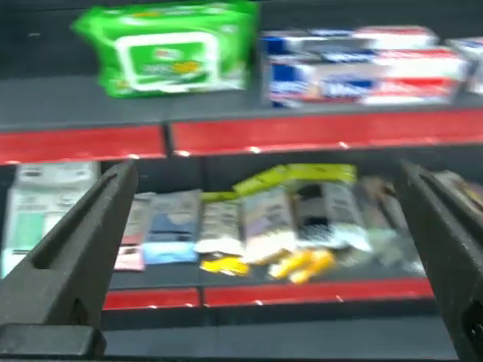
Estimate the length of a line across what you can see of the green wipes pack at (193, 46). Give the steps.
Actual span ~ 18.7 cm
Edge pixels: (98, 53), (251, 43)
Span in pixels = sqrt((251 - 98)**2 + (53 - 43)**2) = 153 px
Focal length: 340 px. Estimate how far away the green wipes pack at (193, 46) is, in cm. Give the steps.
Depth = focal length * actual span / span in pixels = 340 * 18.7 / 153 = 41.6 cm
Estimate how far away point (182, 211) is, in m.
0.784
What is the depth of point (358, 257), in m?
0.670
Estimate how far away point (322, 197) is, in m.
0.727
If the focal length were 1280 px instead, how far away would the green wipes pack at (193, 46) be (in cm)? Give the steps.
Depth = focal length * actual span / span in pixels = 1280 * 18.7 / 153 = 156.4 cm
